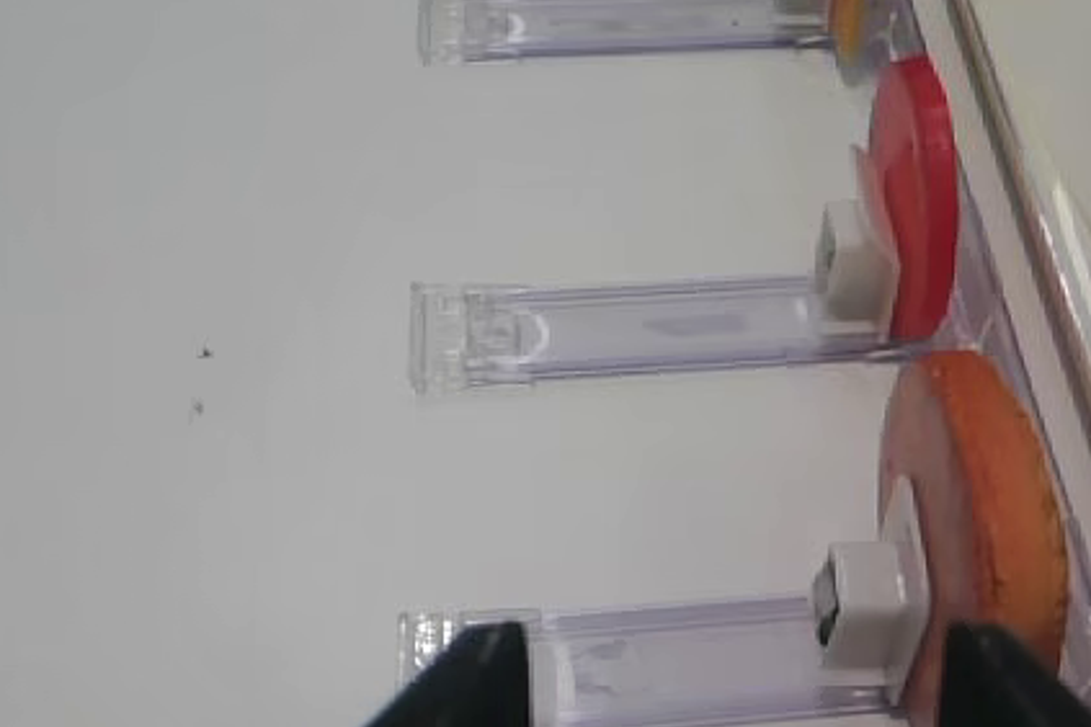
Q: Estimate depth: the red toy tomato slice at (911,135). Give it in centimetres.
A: The depth of the red toy tomato slice at (911,135) is 35.2 cm.
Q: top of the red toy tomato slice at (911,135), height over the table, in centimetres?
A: Measured up from the table, the highest point of the red toy tomato slice at (911,135) is at 8.0 cm.
